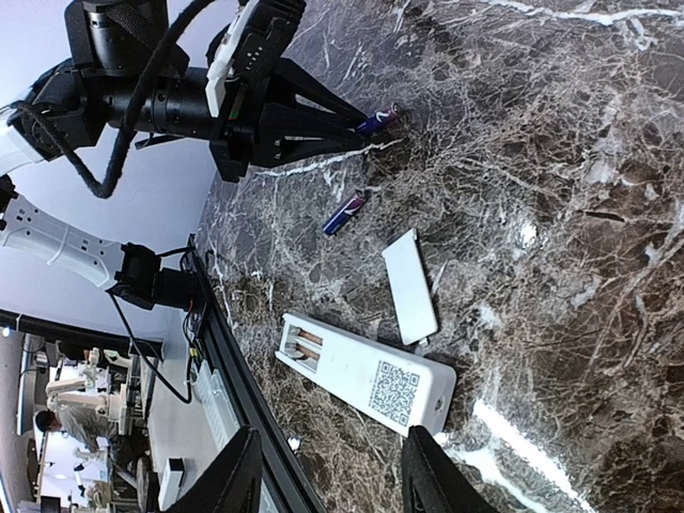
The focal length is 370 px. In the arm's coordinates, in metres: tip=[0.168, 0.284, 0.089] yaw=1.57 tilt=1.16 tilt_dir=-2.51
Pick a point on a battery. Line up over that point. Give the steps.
Battery: at (355, 202)
Where the gripper would land: (489, 419)
Gap right in the image ≈ -0.080 m
Gap up in the image ≈ 0.142 m
Image right, in the arm's axes = (cos(yaw), sin(yaw)) = (cos(1.57), sin(1.57)) = (0.001, 1.000)
Image up, in the arm's axes = (-sin(yaw), cos(yaw)) = (-1.000, 0.001)
Move = gap right · image right + gap up · image up = -0.080 · (0.001, 1.000) + 0.142 · (-1.000, 0.001) = (-0.142, -0.080) m
Goal = tip + move = (0.168, 0.284) + (-0.142, -0.080) = (0.026, 0.204) m
Length of the move = √((-0.142)² + (-0.080)²) = 0.163 m
Lined up to begin with (within 0.02 m)? 0.163 ≥ 0.02, so no
